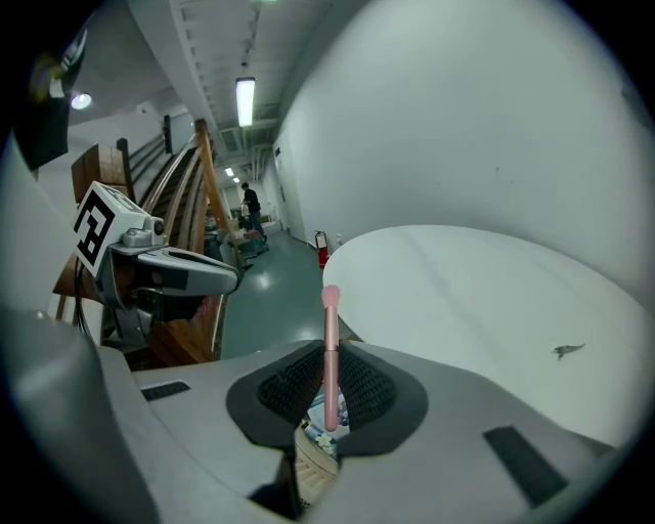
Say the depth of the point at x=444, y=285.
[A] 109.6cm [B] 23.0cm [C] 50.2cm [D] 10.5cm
[B] 23.0cm
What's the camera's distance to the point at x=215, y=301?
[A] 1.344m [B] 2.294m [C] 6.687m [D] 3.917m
[A] 1.344m
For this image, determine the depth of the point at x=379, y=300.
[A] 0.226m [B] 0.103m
[A] 0.226m
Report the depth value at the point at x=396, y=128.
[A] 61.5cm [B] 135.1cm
[A] 61.5cm
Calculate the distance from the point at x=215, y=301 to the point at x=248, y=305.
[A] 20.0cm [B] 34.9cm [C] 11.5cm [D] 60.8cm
[B] 34.9cm
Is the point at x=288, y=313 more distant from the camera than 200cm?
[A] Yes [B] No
[B] No
